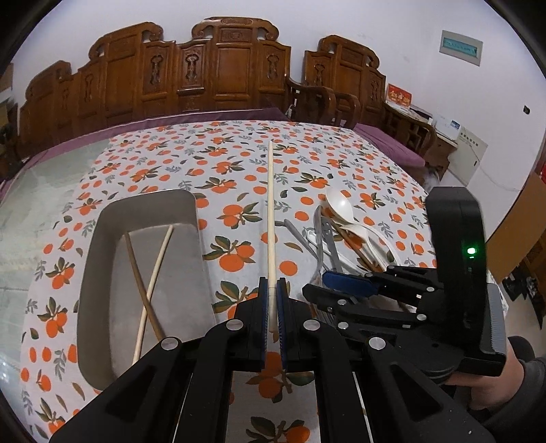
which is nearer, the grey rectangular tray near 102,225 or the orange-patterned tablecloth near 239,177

The grey rectangular tray

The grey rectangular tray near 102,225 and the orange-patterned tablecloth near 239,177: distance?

Approx. 237 mm

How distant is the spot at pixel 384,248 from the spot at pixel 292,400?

Approx. 241 mm

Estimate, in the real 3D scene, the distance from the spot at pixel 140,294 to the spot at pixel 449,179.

Approx. 2066 mm

